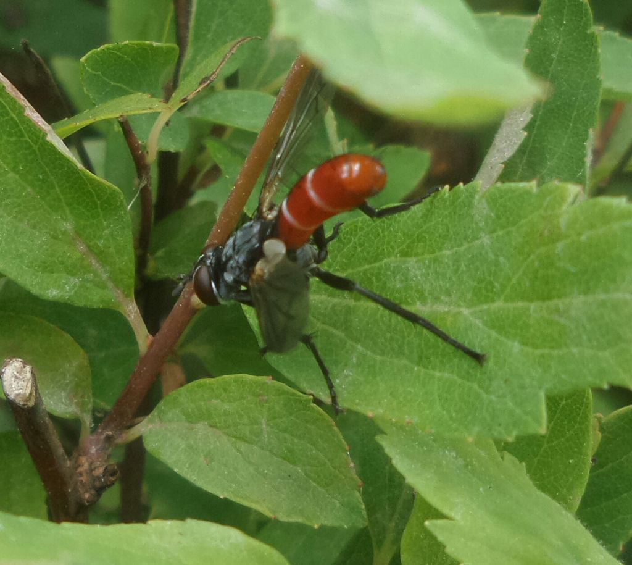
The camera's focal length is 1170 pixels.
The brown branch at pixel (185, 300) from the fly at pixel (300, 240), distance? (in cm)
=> 0.7
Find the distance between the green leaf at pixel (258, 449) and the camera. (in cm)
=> 5.1
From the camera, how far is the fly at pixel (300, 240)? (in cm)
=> 5.8
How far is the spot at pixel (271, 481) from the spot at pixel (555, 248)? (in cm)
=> 1.6
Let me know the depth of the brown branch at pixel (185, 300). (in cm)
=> 5.6
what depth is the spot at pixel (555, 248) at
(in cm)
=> 4.6
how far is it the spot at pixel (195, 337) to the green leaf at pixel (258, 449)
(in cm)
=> 1.2
